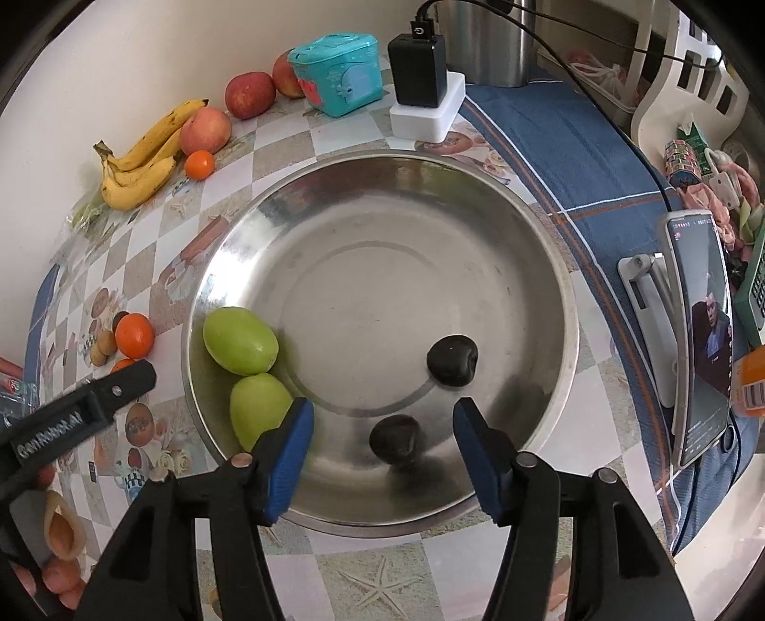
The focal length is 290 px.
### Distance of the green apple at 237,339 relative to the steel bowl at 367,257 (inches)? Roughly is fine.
4

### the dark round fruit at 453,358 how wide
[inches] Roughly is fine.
1

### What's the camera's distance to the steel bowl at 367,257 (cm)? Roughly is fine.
19

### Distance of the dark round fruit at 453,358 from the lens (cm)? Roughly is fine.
14

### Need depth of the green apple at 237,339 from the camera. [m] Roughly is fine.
0.15

